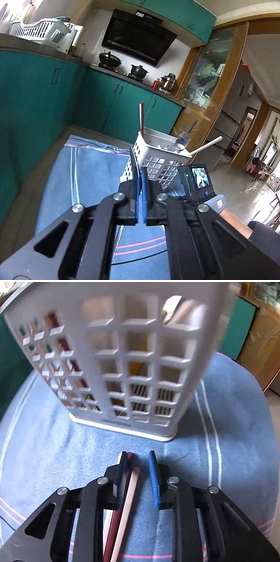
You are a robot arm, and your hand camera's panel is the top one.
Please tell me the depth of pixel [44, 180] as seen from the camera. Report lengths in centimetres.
About 69.3 cm from the camera.
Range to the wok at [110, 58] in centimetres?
Roughly 133.9 cm.
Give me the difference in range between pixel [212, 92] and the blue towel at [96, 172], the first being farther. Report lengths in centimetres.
Just about 85.0 cm.
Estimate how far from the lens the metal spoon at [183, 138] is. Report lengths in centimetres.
Roughly 36.0 cm.
